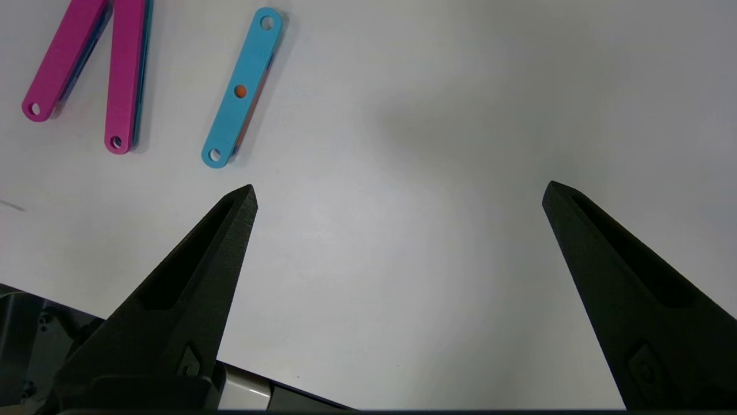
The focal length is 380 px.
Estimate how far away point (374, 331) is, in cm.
30.8
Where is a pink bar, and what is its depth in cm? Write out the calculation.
Position in the image: (134, 18)
Edge pixels: (109, 75), (138, 77)
Size in pixels = √((138 − 109)² + (77 − 75)²) = 29 px
True size ≈ 2.2 cm
Distance = focal length × true size / size in pixels = 380 × 2.2 / 29 = 28.8 cm
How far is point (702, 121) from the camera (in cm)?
26.0
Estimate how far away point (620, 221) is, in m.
0.28
